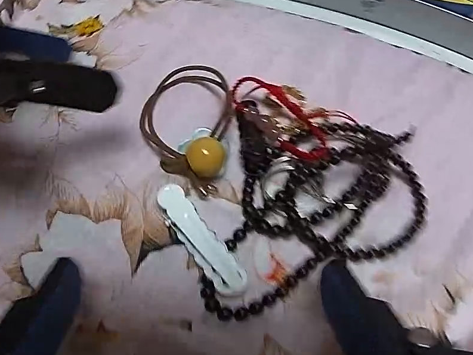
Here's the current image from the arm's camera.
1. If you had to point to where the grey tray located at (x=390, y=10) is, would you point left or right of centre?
right
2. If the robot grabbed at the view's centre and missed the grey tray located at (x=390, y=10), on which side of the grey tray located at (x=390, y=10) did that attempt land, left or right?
left
